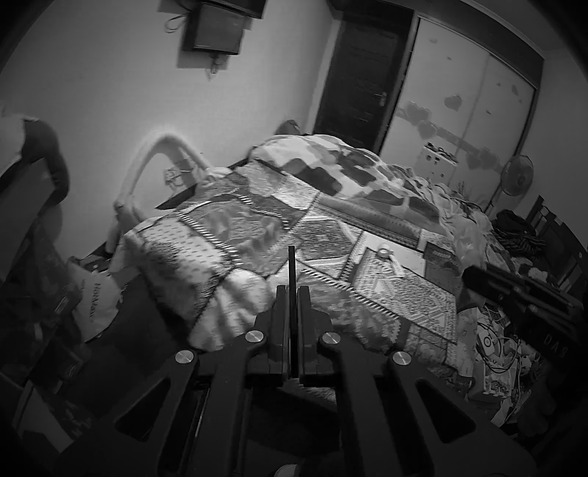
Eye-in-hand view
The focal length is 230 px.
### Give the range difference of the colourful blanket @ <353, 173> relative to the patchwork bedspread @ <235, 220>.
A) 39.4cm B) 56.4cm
A

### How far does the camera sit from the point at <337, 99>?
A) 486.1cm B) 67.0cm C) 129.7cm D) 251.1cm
D

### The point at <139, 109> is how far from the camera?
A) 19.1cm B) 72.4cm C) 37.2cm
B

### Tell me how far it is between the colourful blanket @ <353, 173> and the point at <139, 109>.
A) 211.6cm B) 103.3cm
B

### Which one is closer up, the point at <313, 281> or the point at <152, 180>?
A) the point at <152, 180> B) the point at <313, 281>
B

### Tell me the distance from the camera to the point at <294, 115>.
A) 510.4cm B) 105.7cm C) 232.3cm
C

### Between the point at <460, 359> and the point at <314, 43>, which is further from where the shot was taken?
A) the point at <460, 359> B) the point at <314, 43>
B

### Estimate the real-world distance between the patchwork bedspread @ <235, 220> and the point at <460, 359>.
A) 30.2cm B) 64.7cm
B

